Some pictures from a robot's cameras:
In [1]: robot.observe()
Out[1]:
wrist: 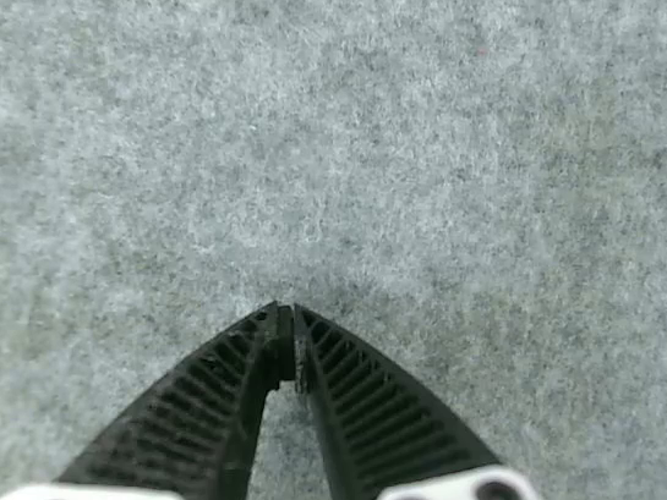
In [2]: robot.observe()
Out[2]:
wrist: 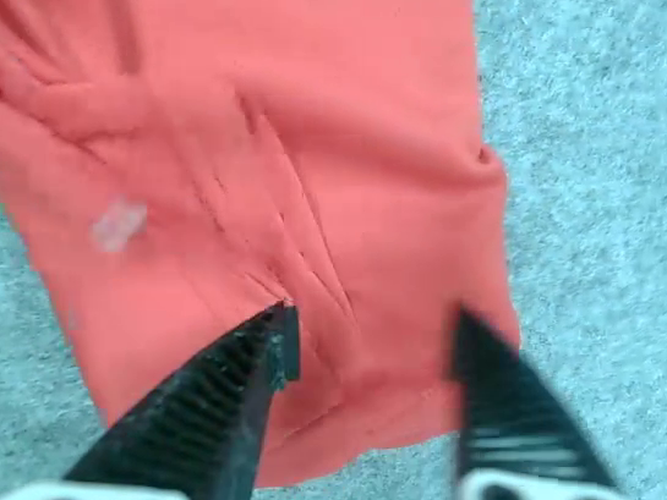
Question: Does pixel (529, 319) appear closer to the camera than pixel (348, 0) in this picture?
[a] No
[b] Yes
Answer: [a]

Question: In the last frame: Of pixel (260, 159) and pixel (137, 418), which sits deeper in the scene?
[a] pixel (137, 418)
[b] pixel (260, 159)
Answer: [b]

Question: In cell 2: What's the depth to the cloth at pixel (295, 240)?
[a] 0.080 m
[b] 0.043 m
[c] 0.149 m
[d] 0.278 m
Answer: [c]

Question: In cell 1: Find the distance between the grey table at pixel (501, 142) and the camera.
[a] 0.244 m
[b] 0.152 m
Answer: [b]

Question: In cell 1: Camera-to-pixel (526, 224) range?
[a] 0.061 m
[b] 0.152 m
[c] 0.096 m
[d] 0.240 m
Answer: [b]

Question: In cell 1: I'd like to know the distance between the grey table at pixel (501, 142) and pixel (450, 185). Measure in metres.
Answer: 0.018 m

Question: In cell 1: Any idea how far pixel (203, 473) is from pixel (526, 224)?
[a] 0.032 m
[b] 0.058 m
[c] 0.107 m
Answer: [c]

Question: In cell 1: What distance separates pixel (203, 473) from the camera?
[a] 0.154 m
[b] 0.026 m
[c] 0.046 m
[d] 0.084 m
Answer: [d]

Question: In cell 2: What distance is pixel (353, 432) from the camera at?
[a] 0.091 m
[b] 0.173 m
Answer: [b]

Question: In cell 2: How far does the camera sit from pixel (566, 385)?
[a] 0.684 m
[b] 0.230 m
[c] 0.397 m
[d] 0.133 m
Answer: [b]

